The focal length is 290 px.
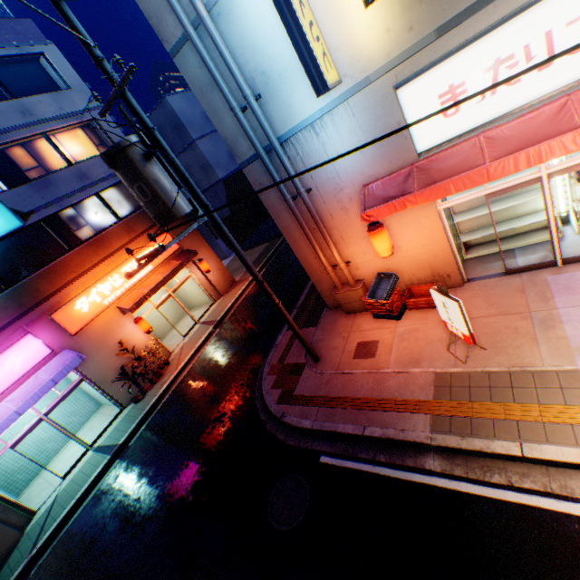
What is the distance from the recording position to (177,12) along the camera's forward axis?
20.6 ft

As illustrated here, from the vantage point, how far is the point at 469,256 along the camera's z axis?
8.91m

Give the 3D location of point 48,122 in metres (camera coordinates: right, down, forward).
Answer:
(-10.81, -7.48, 12.98)

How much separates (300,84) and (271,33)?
110cm

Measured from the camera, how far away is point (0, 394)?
33.8 ft

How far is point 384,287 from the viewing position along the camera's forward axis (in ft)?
28.6

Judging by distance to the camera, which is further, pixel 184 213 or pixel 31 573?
pixel 31 573

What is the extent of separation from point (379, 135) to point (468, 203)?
12.6 feet

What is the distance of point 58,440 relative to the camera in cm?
1373

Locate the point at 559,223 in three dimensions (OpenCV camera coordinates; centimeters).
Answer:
(710, -175, 764)

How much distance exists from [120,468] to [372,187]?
493 inches

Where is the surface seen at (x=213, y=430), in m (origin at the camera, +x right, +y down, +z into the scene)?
(-2.47, 4.52, 9.37)

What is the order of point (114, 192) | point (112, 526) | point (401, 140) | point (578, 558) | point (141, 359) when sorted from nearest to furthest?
point (578, 558)
point (401, 140)
point (112, 526)
point (141, 359)
point (114, 192)

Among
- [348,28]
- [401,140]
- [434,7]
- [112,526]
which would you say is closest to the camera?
[434,7]

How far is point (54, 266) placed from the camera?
1215 cm

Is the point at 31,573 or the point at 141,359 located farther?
the point at 141,359

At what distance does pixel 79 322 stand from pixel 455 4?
15442 mm

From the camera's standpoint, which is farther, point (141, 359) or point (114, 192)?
point (114, 192)

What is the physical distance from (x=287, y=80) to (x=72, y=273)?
11845 millimetres

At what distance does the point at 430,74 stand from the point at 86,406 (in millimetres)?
18979

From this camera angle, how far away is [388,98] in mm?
6098

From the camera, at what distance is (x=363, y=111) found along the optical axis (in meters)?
6.43

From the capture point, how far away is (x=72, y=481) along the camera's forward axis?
11047 millimetres
